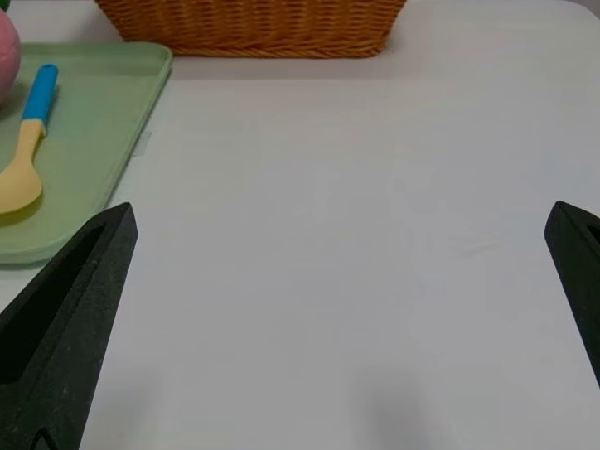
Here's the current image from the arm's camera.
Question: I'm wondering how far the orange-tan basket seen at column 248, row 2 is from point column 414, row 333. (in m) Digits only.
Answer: 0.305

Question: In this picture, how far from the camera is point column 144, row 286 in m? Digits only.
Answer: 0.255

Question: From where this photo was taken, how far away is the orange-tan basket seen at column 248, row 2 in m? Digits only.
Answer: 0.423

